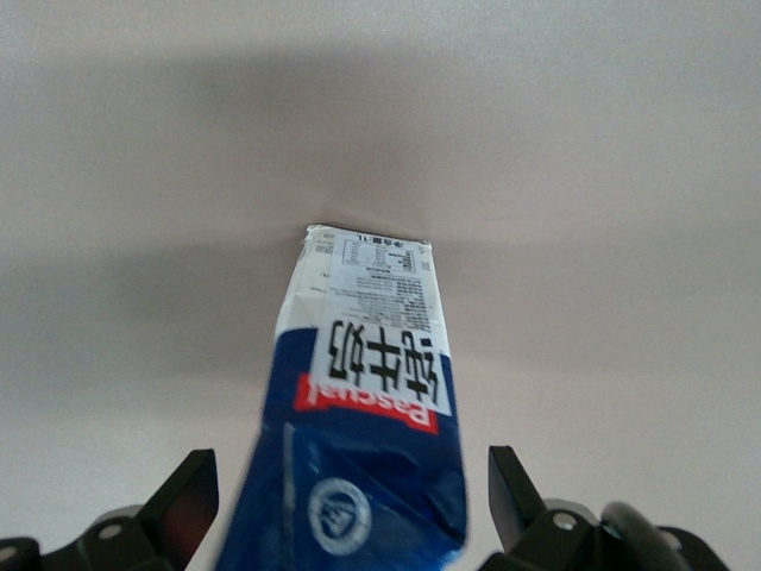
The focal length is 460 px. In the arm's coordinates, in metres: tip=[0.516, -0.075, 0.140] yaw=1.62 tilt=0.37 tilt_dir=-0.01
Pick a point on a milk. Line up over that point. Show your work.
Milk: at (363, 406)
Going straight down, the gripper lands at: (368, 276)
Gap right in the image: about 0.004 m
Gap up in the image: about 0.025 m (measured in the arm's xy plane; from this camera angle, the point appears below the landing spot)
Image right, in the arm's axes = (cos(yaw), sin(yaw)) = (cos(1.62), sin(1.62)) = (-0.049, 0.999)
Image up, in the arm's axes = (-sin(yaw), cos(yaw)) = (-0.999, -0.049)
Move = gap right * image right + gap up * image up = 0.004 * (-0.049, 0.999) + 0.025 * (-0.999, -0.049) = (-0.025, 0.003) m
Target = tip + move = (0.516, -0.075) + (-0.025, 0.003) = (0.491, -0.072) m
Distance to move = sqrt((-0.025)^2 + 0.003^2) = 0.025 m
Lined up before the move (within 0.02 m)? 0.025 >= 0.02, so no
